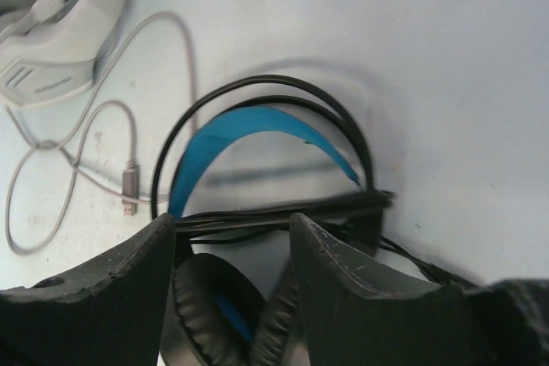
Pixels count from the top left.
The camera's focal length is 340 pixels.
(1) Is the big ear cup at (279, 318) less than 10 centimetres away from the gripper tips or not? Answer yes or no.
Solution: yes
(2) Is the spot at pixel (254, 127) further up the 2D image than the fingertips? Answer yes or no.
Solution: Yes.
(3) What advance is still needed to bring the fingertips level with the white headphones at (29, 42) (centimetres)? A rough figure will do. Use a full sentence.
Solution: The forward offset of the white headphones at (29, 42) from the gripper's fingertips along the tool axis is 21 centimetres.
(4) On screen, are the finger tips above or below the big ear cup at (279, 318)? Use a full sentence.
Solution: The finger tips appear above the big ear cup at (279, 318) in the image.
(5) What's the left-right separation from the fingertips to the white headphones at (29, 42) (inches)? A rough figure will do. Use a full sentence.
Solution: To line the gripper up with the white headphones at (29, 42), it needs to move 7 inches to the left.
